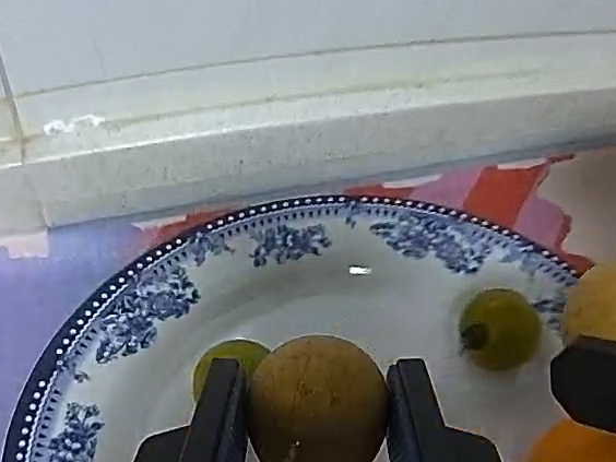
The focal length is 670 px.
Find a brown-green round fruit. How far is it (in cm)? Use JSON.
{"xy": [496, 331], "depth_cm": 20.6}
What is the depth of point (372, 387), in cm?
10.6
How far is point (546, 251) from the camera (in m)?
0.24
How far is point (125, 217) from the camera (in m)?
0.25
